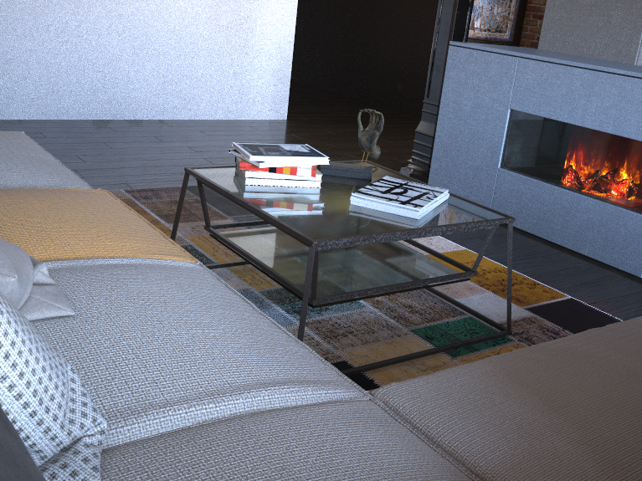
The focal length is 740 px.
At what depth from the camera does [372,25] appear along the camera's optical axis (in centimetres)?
733

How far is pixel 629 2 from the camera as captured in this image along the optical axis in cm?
547

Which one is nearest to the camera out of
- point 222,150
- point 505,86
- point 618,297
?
point 618,297

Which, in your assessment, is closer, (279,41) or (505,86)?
(505,86)

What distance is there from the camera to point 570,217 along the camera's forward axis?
3.37 metres

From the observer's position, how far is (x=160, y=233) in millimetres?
1947

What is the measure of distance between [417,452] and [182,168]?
10.5 feet

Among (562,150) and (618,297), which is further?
(562,150)

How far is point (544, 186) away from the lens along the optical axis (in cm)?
347

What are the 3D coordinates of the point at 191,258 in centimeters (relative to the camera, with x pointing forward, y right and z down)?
(181, -31, 4)

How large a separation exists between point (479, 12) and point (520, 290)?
4566 millimetres

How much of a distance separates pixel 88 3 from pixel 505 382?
4375 mm

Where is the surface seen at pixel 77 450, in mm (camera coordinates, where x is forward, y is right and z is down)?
(939, -303, 262)

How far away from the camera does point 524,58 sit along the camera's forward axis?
3493 millimetres

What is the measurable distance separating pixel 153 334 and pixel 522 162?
270cm

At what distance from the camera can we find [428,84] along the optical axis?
4293mm

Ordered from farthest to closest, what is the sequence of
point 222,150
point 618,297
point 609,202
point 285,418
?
point 222,150 → point 609,202 → point 618,297 → point 285,418

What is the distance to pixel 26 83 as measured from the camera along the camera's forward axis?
4.80 meters

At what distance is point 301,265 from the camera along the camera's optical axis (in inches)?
90.4

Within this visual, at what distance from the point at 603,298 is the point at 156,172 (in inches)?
91.4

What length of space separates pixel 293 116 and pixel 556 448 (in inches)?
207

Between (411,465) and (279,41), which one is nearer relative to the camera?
(411,465)

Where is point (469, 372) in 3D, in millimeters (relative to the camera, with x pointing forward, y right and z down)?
(1362, 273, 243)
